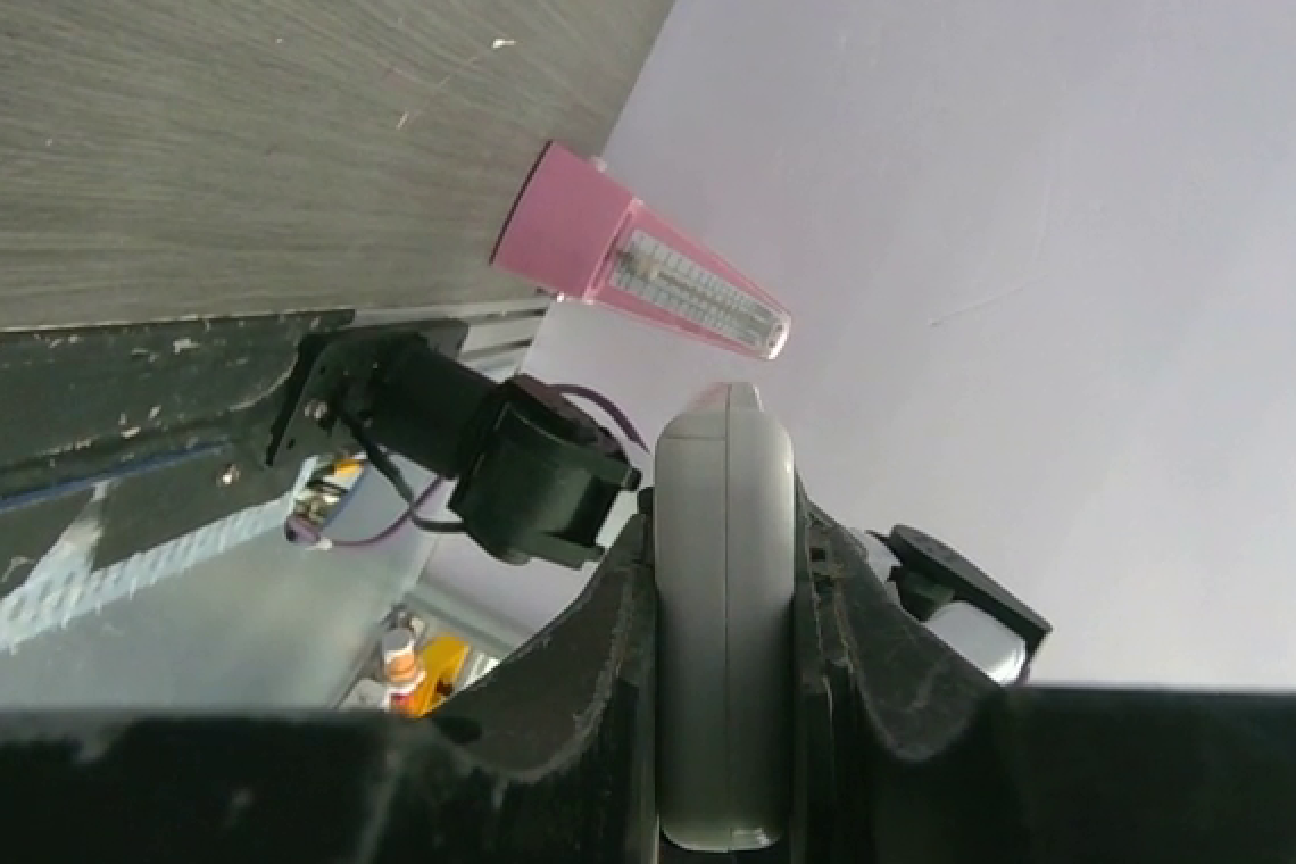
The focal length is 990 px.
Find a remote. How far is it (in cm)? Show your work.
Pixel: (724, 624)
Opposite edges: (724, 385), (731, 849)
Size in pixels = √((731 - 724)² + (849 - 385)²) = 464 px
Physical size ≈ 5.4 cm
Distance = focal length × physical size / size in pixels = 990 × 5.4 / 464 = 11.5 cm
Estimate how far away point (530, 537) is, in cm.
52.0
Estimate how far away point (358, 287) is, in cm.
48.4
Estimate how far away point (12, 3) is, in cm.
22.9
